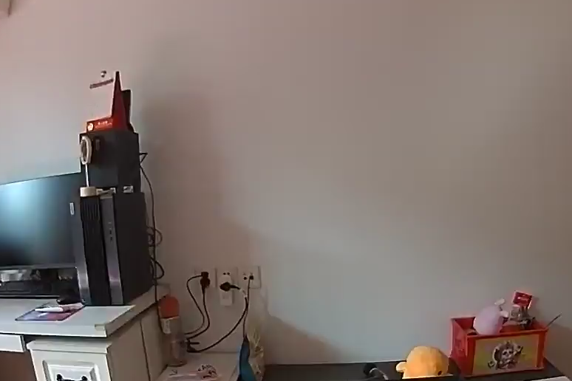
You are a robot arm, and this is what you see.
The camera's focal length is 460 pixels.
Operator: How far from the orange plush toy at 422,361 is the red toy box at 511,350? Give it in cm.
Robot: 35.1 centimeters
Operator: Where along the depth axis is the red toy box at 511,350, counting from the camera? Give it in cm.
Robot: 146.0 centimeters
